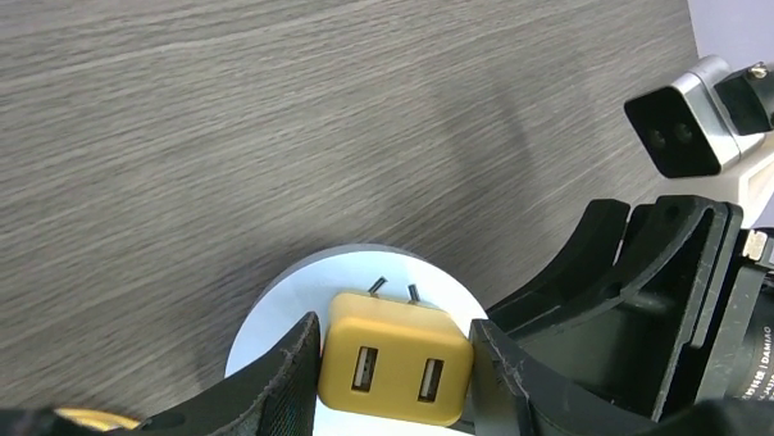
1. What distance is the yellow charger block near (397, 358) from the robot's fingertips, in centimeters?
About 1.8 centimeters
